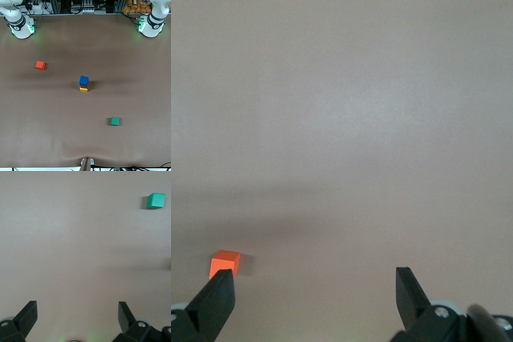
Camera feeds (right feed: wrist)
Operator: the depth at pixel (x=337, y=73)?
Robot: Approximately 618 mm.
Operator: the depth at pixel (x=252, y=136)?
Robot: Approximately 618 mm.
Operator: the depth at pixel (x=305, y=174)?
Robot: Approximately 636 mm.
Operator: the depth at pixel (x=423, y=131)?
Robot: Approximately 646 mm.
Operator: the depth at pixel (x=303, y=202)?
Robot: Approximately 641 mm.
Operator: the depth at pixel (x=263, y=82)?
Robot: Approximately 608 mm.
